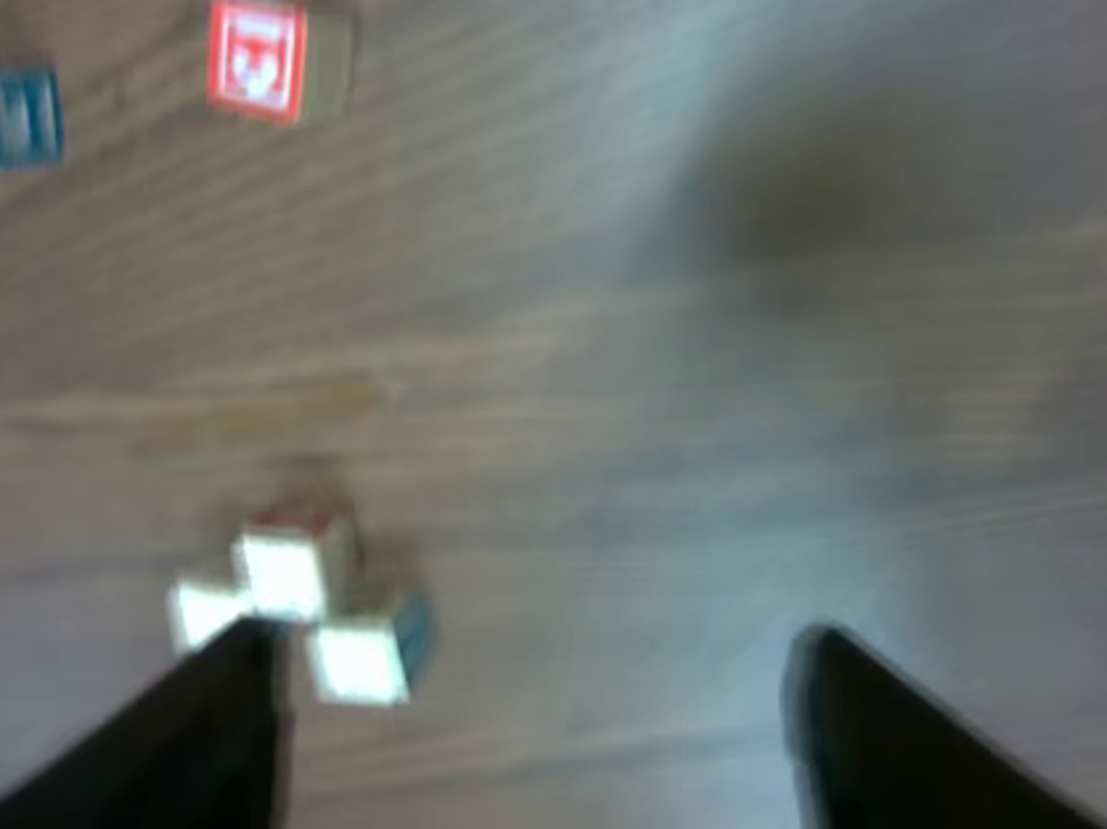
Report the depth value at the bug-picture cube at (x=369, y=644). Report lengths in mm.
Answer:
Looks like 303 mm.
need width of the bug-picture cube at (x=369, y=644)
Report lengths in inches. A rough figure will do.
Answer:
Close to 2 in.
